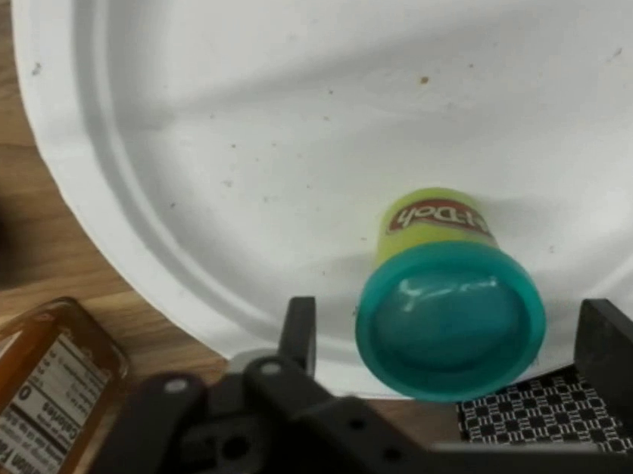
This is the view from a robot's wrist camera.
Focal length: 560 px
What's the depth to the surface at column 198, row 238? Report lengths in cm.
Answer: Approximately 19.4cm.
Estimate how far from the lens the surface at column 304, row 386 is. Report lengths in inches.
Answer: Approximately 4.4in.
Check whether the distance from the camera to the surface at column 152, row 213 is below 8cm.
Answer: No.
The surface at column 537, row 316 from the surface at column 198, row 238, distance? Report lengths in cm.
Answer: Approximately 11.3cm.
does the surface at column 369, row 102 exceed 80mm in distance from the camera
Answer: Yes.
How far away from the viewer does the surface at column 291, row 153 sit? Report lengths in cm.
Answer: Approximately 18.2cm.
